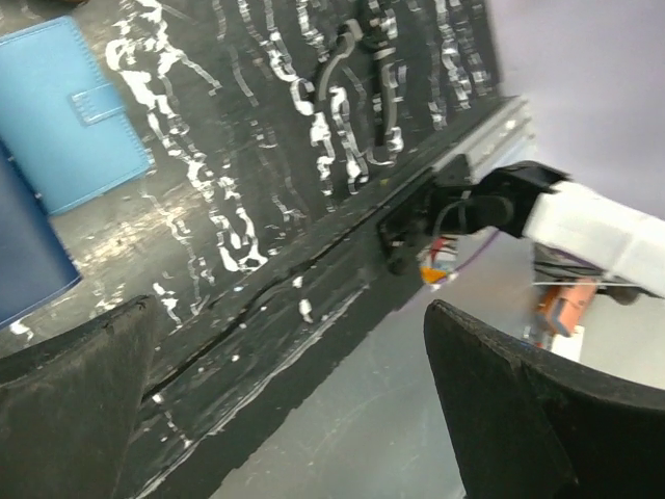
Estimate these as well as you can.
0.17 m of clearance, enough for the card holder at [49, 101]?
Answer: Yes
